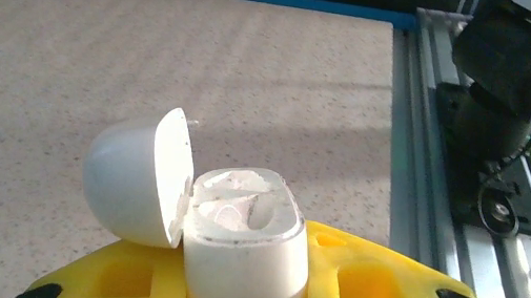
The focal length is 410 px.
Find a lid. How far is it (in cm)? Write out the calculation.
Position in the image: (138, 167)
Opposite edges: (138, 120), (138, 242)
Size in the image = 242 − 120 = 122 px
Physical size ≈ 1.9 cm
Depth = focal length × physical size ÷ size in the image = 410 × 1.9 ÷ 122 = 6.4 cm
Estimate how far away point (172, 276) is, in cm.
6.4
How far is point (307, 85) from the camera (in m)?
0.490
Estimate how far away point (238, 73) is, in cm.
50.7
